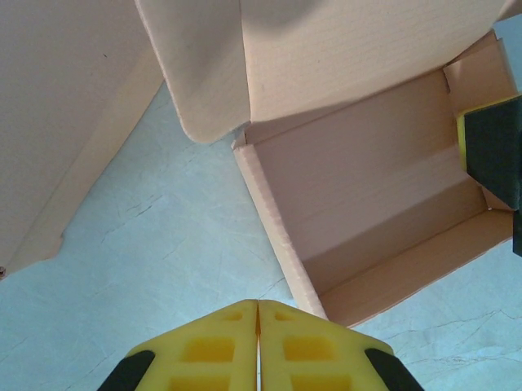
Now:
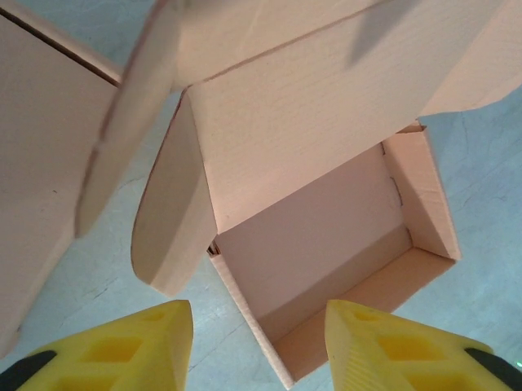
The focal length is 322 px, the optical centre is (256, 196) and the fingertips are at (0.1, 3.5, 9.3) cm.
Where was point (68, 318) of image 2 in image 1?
[110, 233]
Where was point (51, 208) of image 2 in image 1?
[101, 73]
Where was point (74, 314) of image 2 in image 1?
[116, 229]
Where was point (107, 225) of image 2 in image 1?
[155, 135]
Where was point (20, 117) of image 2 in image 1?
out of view
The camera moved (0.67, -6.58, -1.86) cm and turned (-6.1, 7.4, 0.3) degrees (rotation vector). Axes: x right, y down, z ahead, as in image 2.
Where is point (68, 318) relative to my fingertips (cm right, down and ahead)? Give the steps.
Same point in image 1: (110, 233)
Lens distortion: small
With the camera's turn undone = (110, 233) rotated by (6.1, -7.4, -0.3) degrees = (58, 201)
Parallax in y = 201 - 318 = -117 px
Pixels from centre = 201 - 196 = 5 px
Depth = (focal length * move down - pixels from centre * move ahead) / parallax = (322 * (-6.58) - 5 * (-1.86)) / (-117) = (-2118.76 - (-9.3)) / (-117) = -2109.46 / (-117) = 18.0 cm
Right of the camera = (x - centre x) * depth / focal length = (68 - 256) * 18.0 / 322 = -10.5 cm
Down from the camera = (y - centre y) * depth / focal length = (318 - 196) * 18.0 / 322 = 6.8 cm
Offset = (right, down, depth) - fingertips = (-10.5, 6.8, 18.0) - (0.1, 3.5, 9.3) = (-10.6, 3.3, 8.7) cm
If I closed now, would that point be between the fingertips? no
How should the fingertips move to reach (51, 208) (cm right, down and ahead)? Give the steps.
Same point in image 1: (101, 73)
Lens distortion: small
With the camera's turn undone = (101, 73) rotated by (6.1, -7.4, -0.3) degrees = (35, 21)
Parallax in y = 21 - 208 = -187 px
Pixels from centre = 21 - 196 = -175 px
Depth = (focal length * move down - pixels from centre * move ahead) / parallax = (322 * (-6.58) - (-175) * (-1.86)) / (-187) = (-2118.76 - 325.5) / (-187) = -2444.26 / (-187) = 13.1 cm
Right of the camera = (x - centre x) * depth / focal length = (51 - 256) * 13.1 / 322 = -8.3 cm
Down from the camera = (y - centre y) * depth / focal length = (208 - 196) * 13.1 / 322 = 0.5 cm
Offset = (right, down, depth) - fingertips = (-8.3, 0.5, 13.1) - (0.1, 3.5, 9.3) = (-8.4, -3.0, 3.8) cm
If I closed now, would that point be between the fingertips? no
